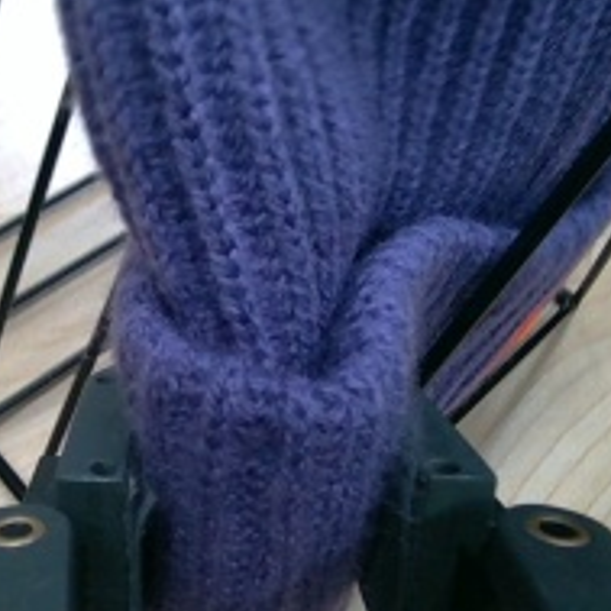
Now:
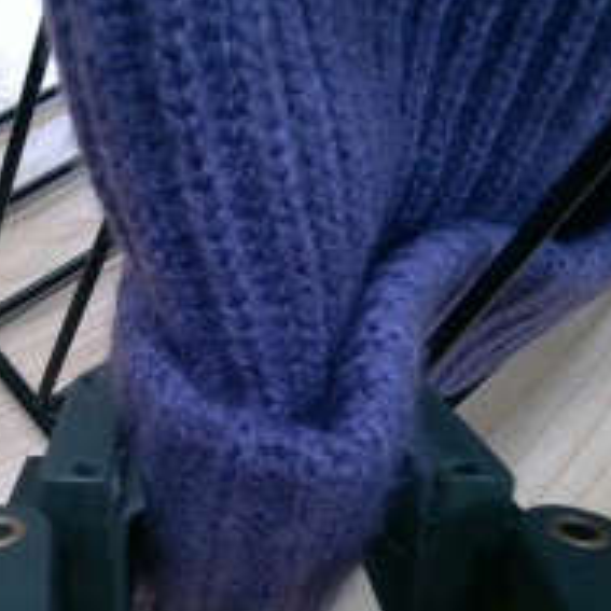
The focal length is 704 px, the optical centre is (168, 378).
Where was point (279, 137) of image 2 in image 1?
moved
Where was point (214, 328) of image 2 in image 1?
moved
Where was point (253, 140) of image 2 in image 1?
moved
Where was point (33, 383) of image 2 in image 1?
[26, 476]
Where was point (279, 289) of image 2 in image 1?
moved
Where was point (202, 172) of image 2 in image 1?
moved
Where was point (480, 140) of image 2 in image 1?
moved
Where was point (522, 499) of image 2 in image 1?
hidden
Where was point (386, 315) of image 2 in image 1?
moved
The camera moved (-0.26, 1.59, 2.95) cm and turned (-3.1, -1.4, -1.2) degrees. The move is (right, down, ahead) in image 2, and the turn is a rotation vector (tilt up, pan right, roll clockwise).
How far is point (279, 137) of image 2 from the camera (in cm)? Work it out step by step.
Same point in image 1: it moved, so can't triangulate
Depth by eye ≈ 6.3 cm
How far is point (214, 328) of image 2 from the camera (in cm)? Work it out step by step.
Same point in image 1: it moved, so can't triangulate
Depth by eye ≈ 6.9 cm
